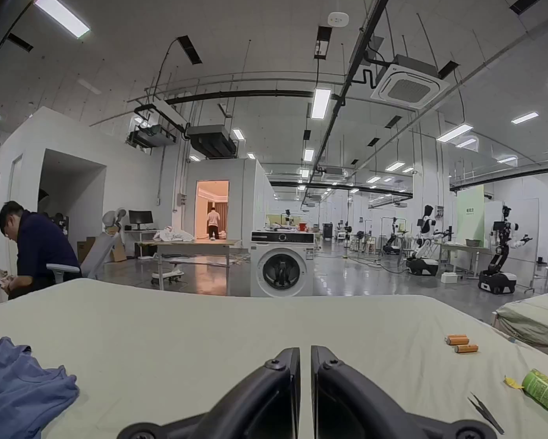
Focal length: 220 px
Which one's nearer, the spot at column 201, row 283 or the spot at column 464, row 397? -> the spot at column 464, row 397
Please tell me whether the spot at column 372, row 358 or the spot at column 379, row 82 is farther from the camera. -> the spot at column 379, row 82
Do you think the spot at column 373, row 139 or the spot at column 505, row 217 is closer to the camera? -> the spot at column 505, row 217
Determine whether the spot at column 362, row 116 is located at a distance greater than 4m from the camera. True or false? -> true
